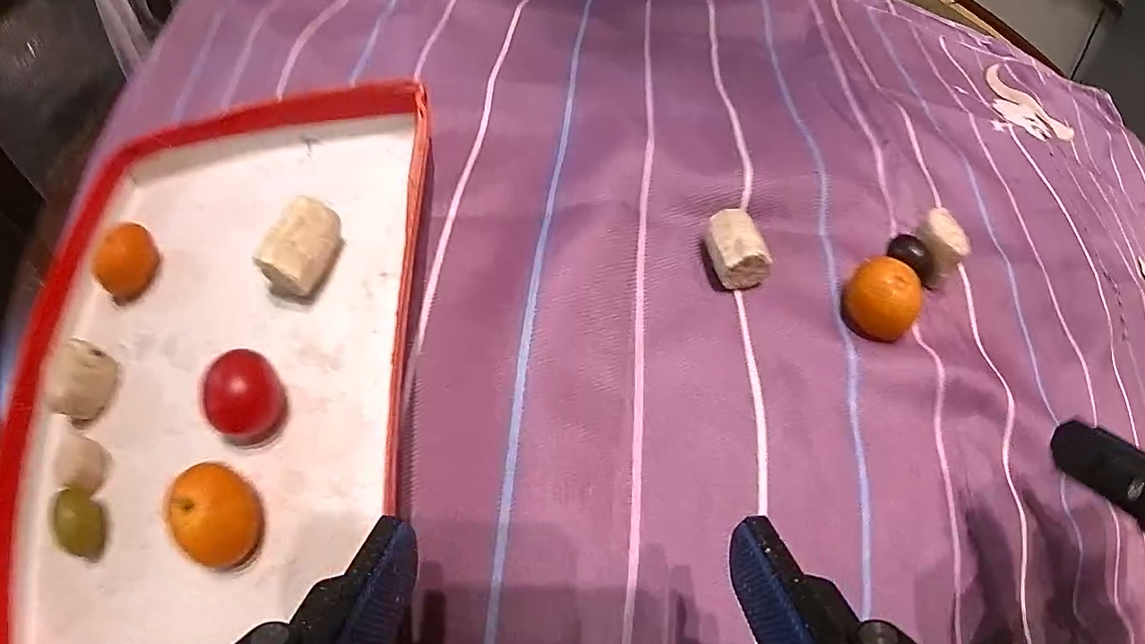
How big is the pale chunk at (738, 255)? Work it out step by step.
Actual size: about 3.4 cm
Edge pixels: (717, 212), (754, 287)
Apparent size = sqrt((754 - 717)^2 + (287 - 212)^2) = 84 px
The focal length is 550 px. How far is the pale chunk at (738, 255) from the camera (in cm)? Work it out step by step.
Depth = focal length * actual size / apparent size = 550 * 3.4 / 84 = 22.3 cm
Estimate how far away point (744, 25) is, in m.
0.319
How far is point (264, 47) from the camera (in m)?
0.259
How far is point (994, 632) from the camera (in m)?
0.154
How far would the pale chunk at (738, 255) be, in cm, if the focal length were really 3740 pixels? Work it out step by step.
Depth = focal length * actual size / apparent size = 3740 * 3.4 / 84 = 151.4 cm
